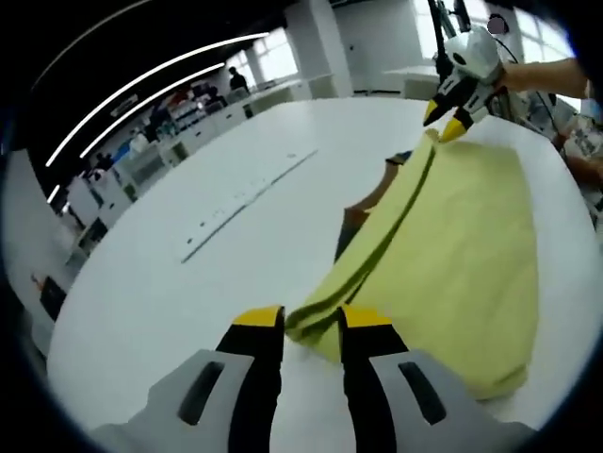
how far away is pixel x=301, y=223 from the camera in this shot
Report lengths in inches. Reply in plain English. Looking through the camera, pixel x=301, y=223 is about 8.9 inches away.
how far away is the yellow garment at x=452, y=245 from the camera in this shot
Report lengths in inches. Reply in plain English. Looking through the camera, the yellow garment at x=452, y=245 is about 5.6 inches away.
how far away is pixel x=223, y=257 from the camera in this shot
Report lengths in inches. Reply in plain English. Looking through the camera, pixel x=223, y=257 is about 8.7 inches away.
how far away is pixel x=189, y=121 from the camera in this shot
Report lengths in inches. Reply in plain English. Looking through the camera, pixel x=189, y=121 is about 163.5 inches away.
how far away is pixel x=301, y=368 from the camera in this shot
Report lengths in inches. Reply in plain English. Looking through the camera, pixel x=301, y=368 is about 4.6 inches away.
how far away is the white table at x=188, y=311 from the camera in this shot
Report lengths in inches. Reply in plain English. Looking through the camera, the white table at x=188, y=311 is about 6.8 inches away.
